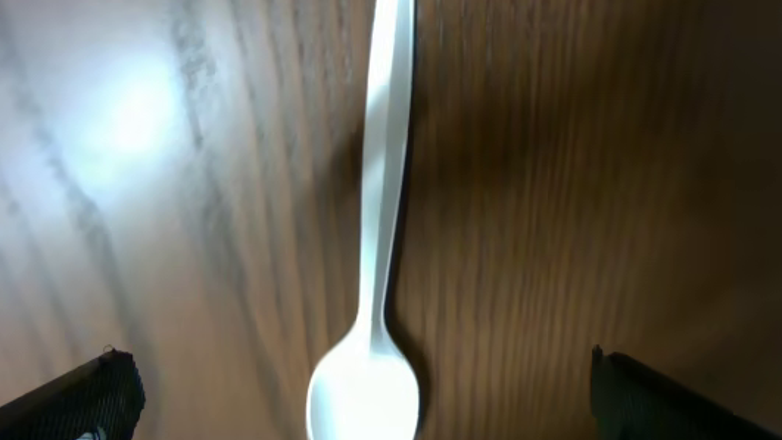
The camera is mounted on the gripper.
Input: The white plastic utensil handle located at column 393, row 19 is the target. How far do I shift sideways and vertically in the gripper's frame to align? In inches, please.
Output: 0.4 inches to the right and 2.5 inches up
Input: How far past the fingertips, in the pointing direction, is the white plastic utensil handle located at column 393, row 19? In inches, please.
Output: 2.2 inches
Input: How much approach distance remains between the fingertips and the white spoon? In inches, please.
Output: 2.0 inches
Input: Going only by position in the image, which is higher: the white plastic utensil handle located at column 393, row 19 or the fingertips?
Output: the white plastic utensil handle located at column 393, row 19
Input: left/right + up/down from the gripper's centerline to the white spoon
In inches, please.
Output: 0.1 inches to the right and 2.1 inches down
